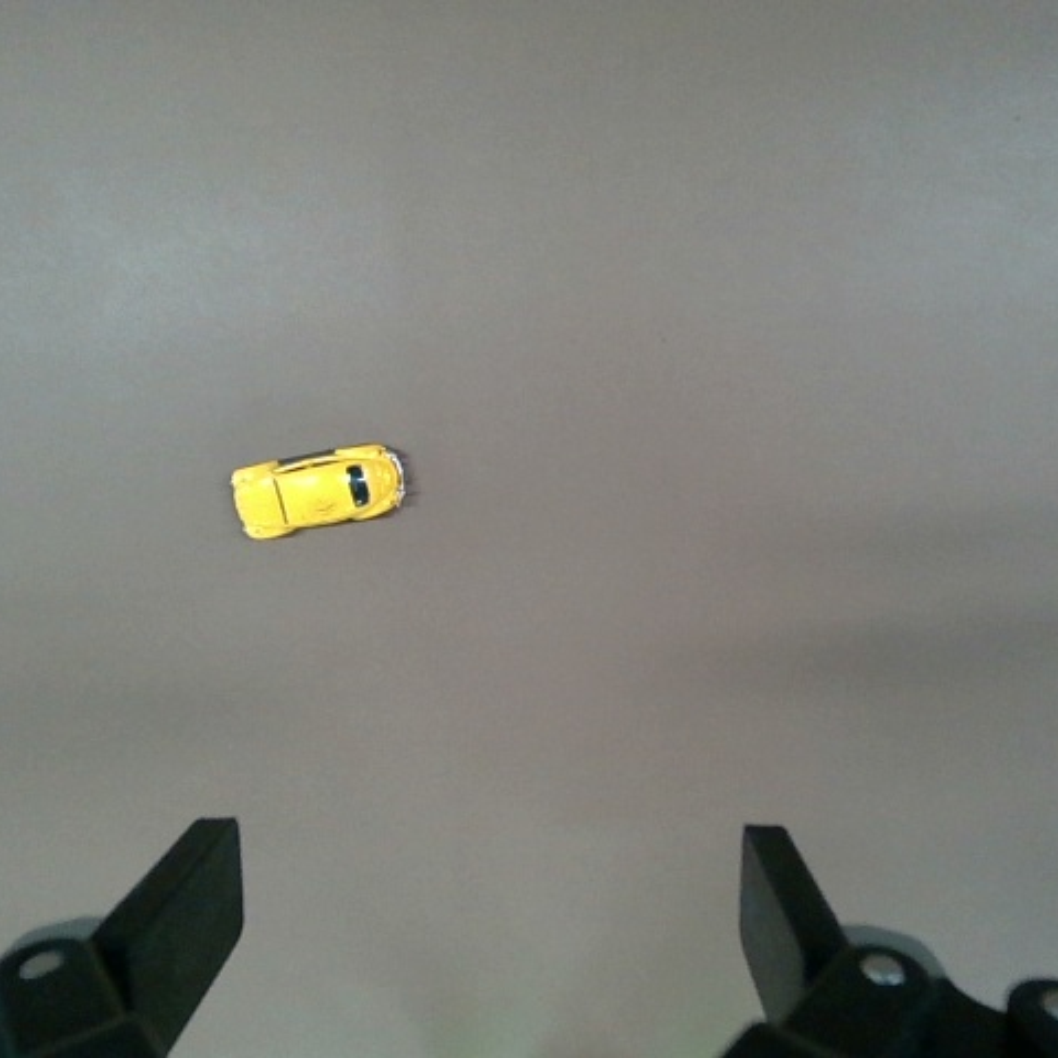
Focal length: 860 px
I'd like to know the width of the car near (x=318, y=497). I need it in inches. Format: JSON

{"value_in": 1.8}

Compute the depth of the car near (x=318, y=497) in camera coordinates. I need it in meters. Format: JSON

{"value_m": 0.516}

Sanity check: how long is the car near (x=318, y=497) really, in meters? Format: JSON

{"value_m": 0.106}

